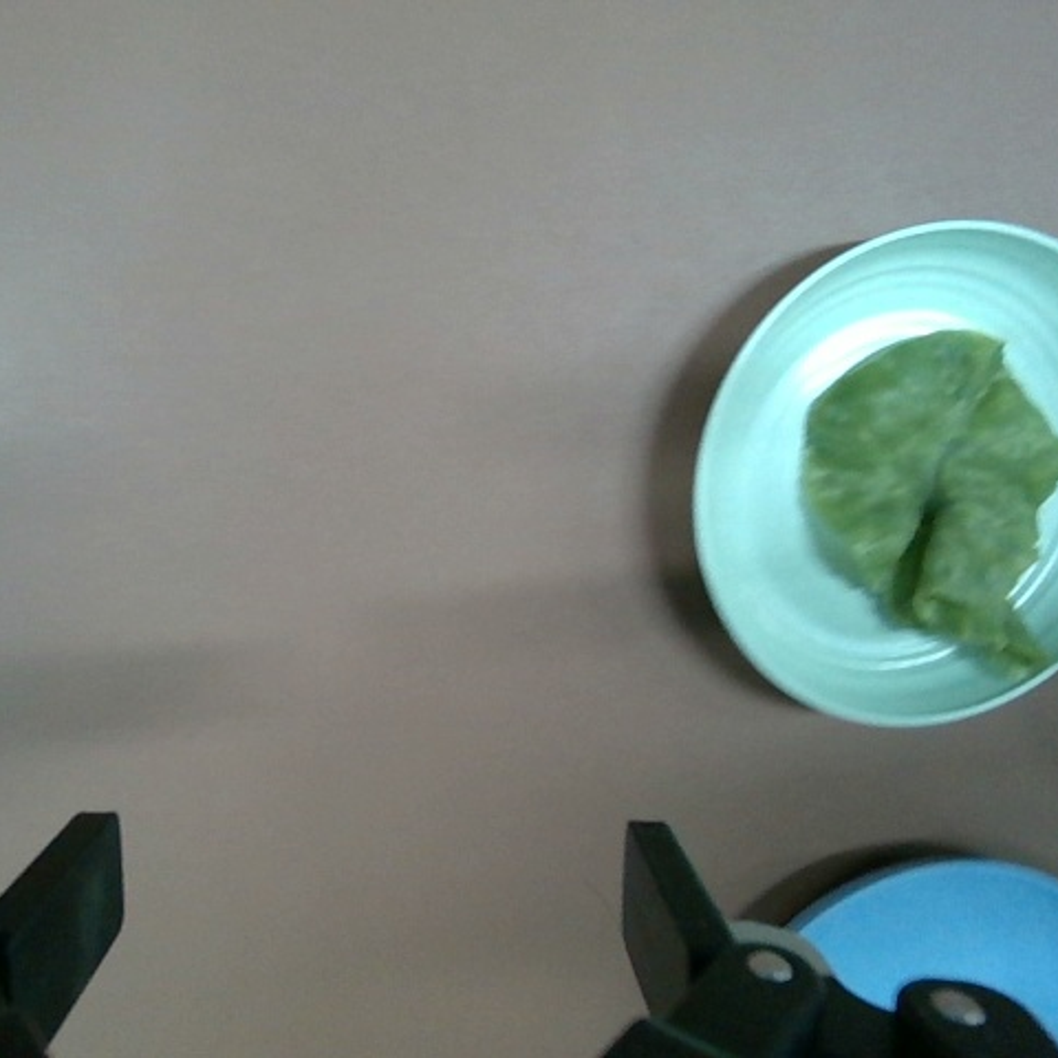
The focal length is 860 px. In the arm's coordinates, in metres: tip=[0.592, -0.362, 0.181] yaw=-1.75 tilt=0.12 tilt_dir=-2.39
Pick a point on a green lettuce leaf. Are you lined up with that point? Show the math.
Green lettuce leaf: pixel (933, 463)
Spot straight below the gripper: (358, 623)
Offset right in the image ≈ 0.235 m
Offset up in the image ≈ 0.059 m
Image right, in the arm's axes = (cos(yaw), sin(yaw)) = (cos(-1.75), sin(-1.75)) = (-0.178, -0.984)
Image up, in the arm's axes = (-sin(yaw), cos(yaw)) = (0.984, -0.178)
Move = offset right × image right + offset up × image up = 0.235 × (-0.178, -0.984) + 0.059 × (0.984, -0.178) = (0.016, -0.242) m
New position = tip + move = (0.592, -0.362) + (0.016, -0.242) = (0.608, -0.604) m
Length of the move = √(0.016² + (-0.242)²) = 0.243 m
Lined up (within 0.02 m)? 0.243 ≥ 0.02, so no
